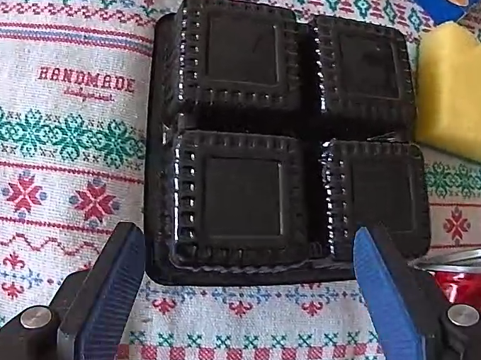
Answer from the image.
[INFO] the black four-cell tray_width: 0.111 meters
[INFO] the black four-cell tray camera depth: 0.169 meters
